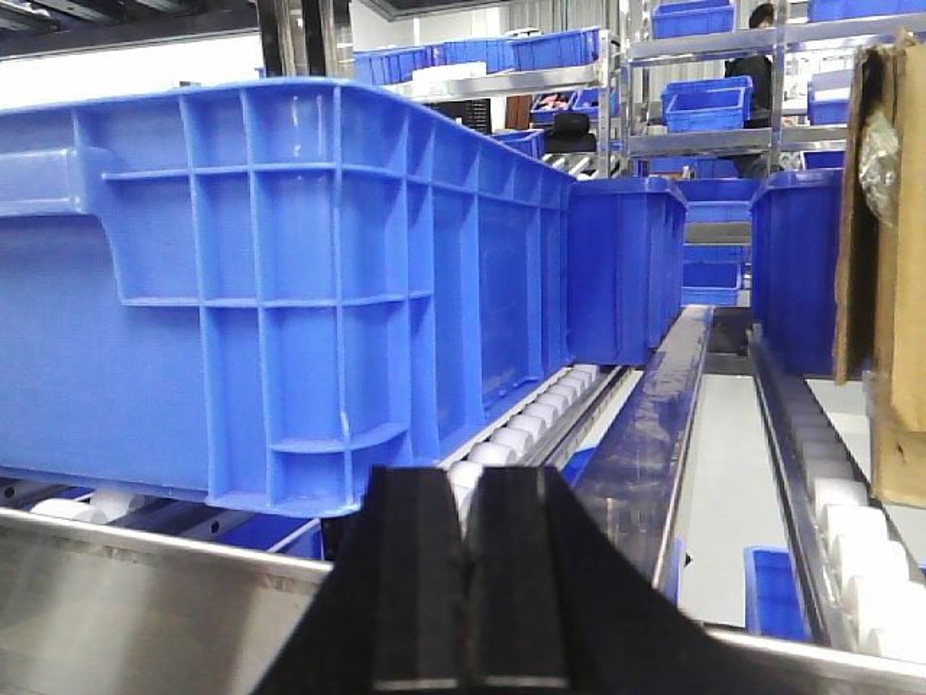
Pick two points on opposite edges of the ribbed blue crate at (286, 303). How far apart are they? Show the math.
Physical span ≈ 16.2 cm
Edge pixels: (286, 80), (286, 514)
Apparent span = 514 - 80 = 434 px
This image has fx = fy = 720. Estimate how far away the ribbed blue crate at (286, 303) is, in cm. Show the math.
Distance = focal length × physical span / apparent span = 720 × 16.2 / 434 = 26.9 cm
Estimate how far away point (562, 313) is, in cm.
62.0
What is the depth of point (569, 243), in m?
0.647
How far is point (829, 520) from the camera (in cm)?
30.7
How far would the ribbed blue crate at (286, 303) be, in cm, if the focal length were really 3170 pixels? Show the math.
Distance = focal length × physical span / apparent span = 3170 × 16.2 / 434 = 118.3 cm
